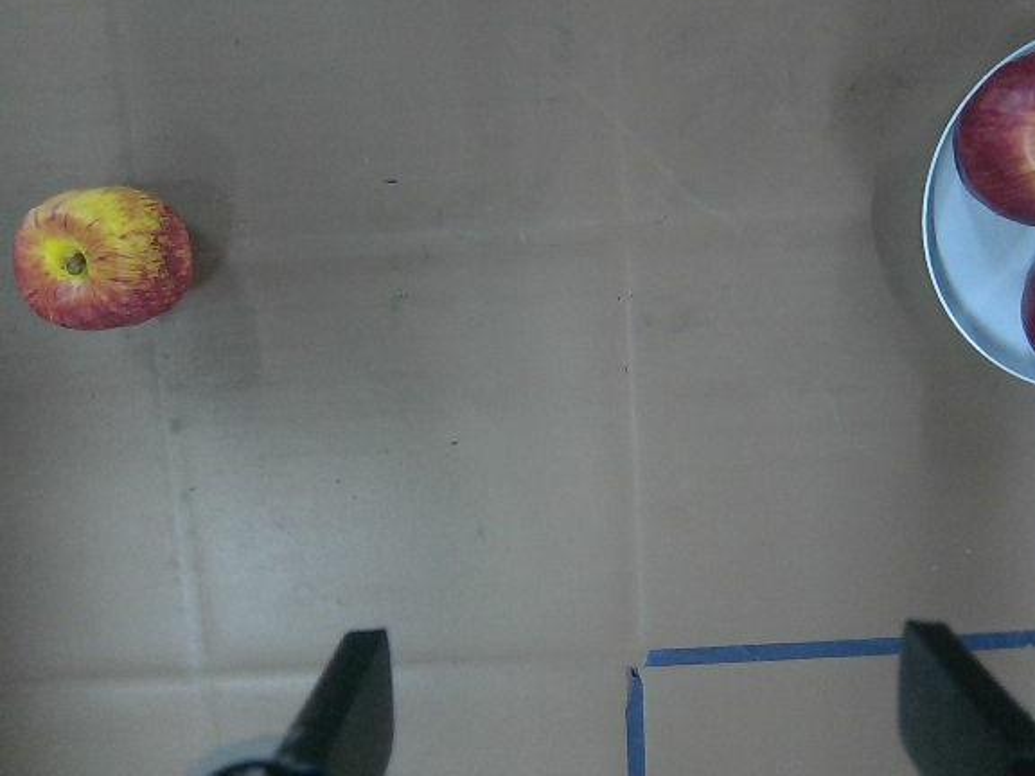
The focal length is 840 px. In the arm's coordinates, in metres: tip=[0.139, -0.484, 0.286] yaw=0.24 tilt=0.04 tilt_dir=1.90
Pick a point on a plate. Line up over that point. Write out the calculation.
Plate: pixel (980, 254)
Spot straight below the gripper: (605, 415)
Error right in the picture ≈ 0.194 m
Error up in the picture ≈ 0.080 m
Picture right, in the arm's axes = (cos(yaw), sin(yaw)) = (cos(0.24), sin(0.24)) = (0.971, 0.238)
Picture up, in the arm's axes = (-sin(yaw), cos(yaw)) = (-0.238, 0.971)
Move = error right × picture right + error up × picture up = 0.194 × (0.971, 0.238) + 0.080 × (-0.238, 0.971) = (0.169, 0.124) m
Goal = tip + move = (0.139, -0.484) + (0.169, 0.124) = (0.308, -0.360) m
Length of the move = √(0.169² + 0.124²) = 0.210 m
Lined up before moving (within 0.02 m)? 0.210 ≥ 0.02, so no
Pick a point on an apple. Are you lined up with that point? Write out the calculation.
Apple: pixel (101, 259)
Spot straight below the gripper: (605, 415)
Error right in the picture ≈ -0.223 m
Error up in the picture ≈ 0.085 m
Picture right, in the arm's axes = (cos(yaw), sin(yaw)) = (cos(0.24), sin(0.24)) = (0.971, 0.238)
Picture up, in the arm's axes = (-sin(yaw), cos(yaw)) = (-0.238, 0.971)
Move = error right × picture right + error up × picture up = -0.223 × (0.971, 0.238) + 0.085 × (-0.238, 0.971) = (-0.237, 0.029) m
Goal = tip + move = (0.139, -0.484) + (-0.237, 0.029) = (-0.098, -0.455) m
Length of the move = √((-0.237)² + 0.029²) = 0.239 m
Lined up (within 0.02 m)? 0.239 ≥ 0.02, so no
